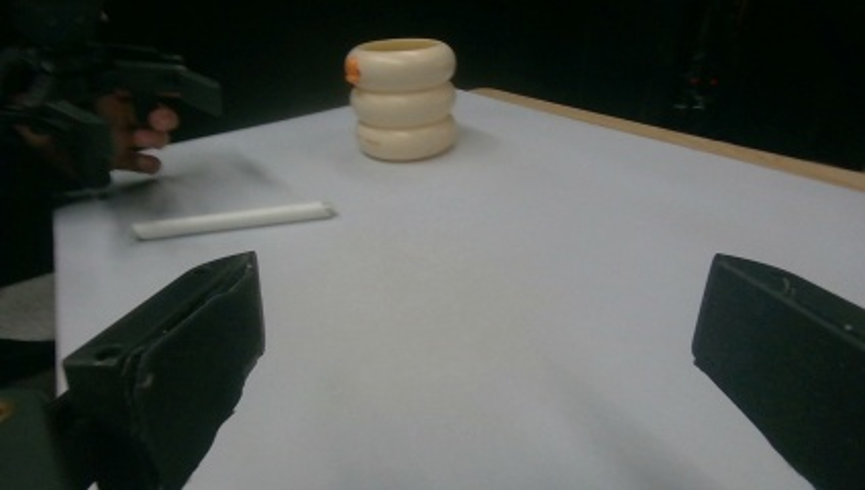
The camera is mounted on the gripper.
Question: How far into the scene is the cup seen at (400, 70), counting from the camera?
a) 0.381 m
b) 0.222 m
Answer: a

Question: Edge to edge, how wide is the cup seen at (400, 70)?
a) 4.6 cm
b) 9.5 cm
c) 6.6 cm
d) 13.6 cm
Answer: b

